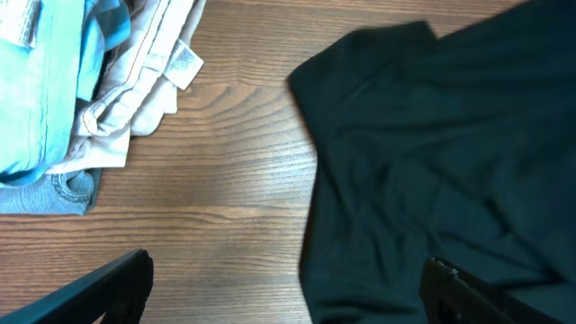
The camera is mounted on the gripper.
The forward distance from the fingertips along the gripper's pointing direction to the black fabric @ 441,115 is 9.5 inches.
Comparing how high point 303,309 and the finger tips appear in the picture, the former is lower.
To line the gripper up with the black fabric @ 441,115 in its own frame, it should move 6.7 inches to the right and 0.9 inches down.
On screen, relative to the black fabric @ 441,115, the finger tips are lower.
